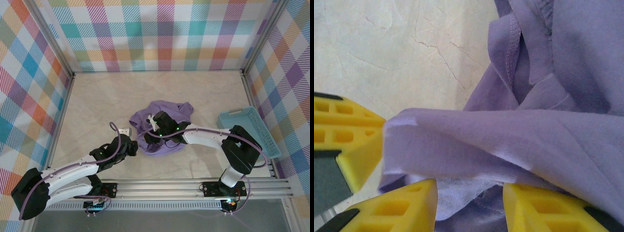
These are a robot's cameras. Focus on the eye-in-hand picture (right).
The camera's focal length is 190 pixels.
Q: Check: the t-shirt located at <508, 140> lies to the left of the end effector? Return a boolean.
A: false
